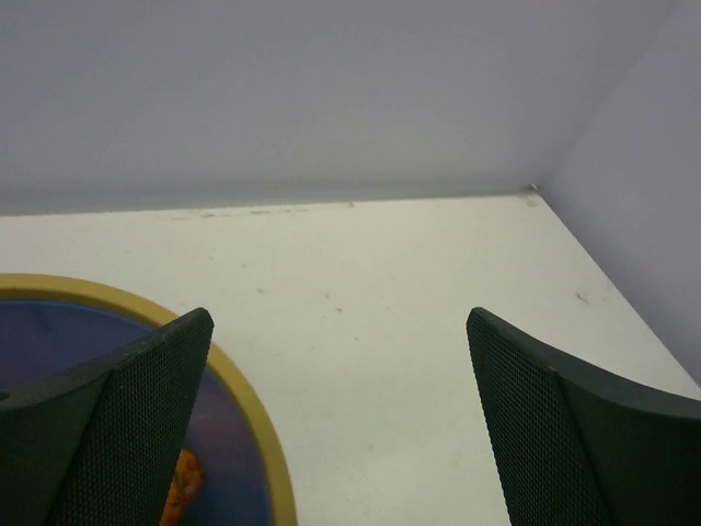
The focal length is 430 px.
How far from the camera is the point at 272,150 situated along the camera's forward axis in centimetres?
63.7

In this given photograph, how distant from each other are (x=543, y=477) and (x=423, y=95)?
63.8 cm

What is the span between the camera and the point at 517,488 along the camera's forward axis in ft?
0.362

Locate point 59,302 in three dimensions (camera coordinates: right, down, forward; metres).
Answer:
(-0.149, 0.018, 0.211)

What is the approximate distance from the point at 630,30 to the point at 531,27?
0.203 m

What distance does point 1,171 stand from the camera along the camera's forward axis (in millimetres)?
521

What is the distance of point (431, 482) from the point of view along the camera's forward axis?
1.527ft

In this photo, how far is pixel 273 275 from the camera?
1.933 ft

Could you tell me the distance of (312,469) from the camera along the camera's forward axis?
1.451 feet

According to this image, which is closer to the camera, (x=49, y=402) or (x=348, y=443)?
(x=49, y=402)

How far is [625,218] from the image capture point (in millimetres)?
792

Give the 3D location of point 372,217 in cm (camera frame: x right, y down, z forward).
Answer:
(2.6, -8.2, 72.1)

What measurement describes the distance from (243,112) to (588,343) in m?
0.619

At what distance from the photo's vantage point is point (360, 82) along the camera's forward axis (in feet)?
1.960

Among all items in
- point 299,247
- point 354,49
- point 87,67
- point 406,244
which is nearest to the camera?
point 87,67

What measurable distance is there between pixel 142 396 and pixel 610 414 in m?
0.102

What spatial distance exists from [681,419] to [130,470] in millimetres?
109

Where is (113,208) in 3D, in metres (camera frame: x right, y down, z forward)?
(-0.343, -0.081, 0.594)

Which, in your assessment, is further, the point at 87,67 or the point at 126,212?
the point at 126,212

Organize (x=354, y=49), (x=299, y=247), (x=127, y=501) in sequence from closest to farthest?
(x=127, y=501) < (x=354, y=49) < (x=299, y=247)

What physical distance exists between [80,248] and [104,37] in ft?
0.825

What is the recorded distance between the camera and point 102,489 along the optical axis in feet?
0.288

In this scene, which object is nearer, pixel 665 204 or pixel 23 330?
pixel 23 330
